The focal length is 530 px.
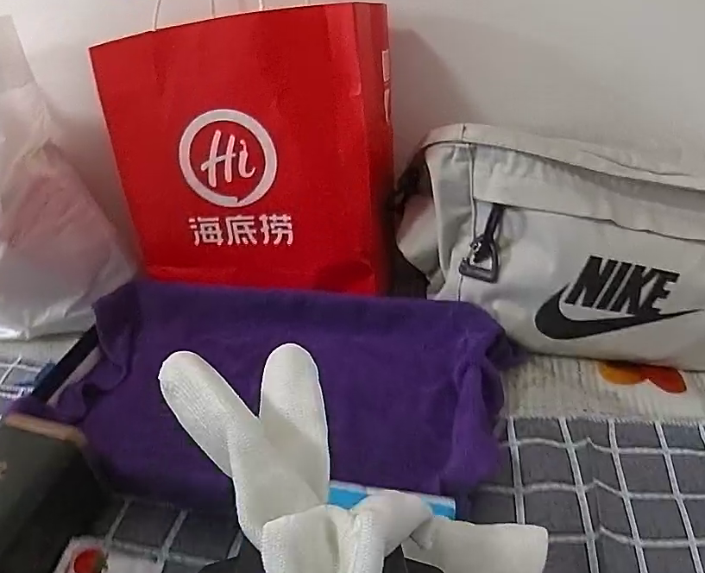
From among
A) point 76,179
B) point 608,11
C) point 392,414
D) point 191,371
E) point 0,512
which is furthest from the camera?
point 76,179

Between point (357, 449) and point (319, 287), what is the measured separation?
0.538 feet

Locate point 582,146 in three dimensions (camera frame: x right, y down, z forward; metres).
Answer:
(0.184, -0.119, 0.393)

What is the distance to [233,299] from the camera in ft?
1.533

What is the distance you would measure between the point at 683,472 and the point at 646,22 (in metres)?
0.401

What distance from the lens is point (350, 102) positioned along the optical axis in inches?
15.15

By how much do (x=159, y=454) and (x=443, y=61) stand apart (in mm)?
417

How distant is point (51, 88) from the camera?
20.48 inches

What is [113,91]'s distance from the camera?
40.5 cm

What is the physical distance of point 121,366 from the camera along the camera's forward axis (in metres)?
0.423

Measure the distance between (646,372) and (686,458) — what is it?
99mm

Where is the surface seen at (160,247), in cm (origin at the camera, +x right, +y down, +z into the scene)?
(-18.0, -4.1, 48.0)

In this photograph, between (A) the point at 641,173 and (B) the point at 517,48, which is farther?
(B) the point at 517,48

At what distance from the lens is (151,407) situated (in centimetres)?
38.3

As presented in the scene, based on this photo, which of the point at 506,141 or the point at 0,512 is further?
the point at 506,141

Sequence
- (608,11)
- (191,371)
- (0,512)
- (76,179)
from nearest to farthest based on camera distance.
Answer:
(191,371), (0,512), (608,11), (76,179)

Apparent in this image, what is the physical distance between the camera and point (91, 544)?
0.266m

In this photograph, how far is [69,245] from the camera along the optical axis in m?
0.450

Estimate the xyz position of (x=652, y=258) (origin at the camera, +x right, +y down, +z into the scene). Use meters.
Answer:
(0.235, -0.031, 0.372)

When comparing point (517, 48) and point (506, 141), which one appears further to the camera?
point (517, 48)

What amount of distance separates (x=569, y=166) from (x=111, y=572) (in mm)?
421

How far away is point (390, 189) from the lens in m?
0.486

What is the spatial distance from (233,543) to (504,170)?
32.6 centimetres
